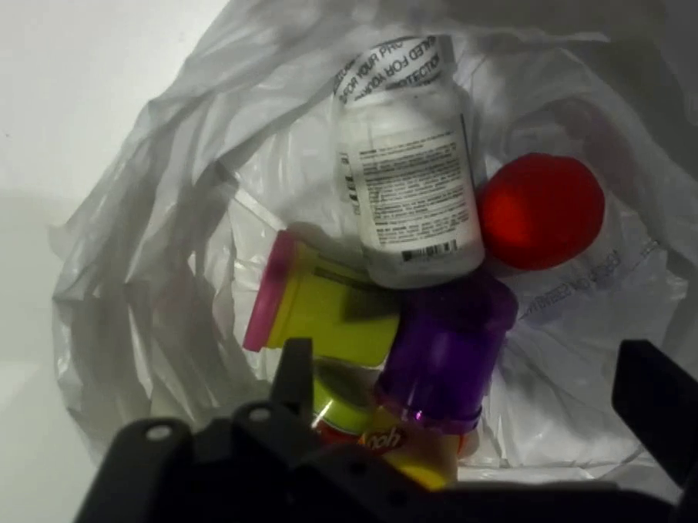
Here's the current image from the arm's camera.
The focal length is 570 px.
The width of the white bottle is 0.04m.
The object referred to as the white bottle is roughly 0.06m long.
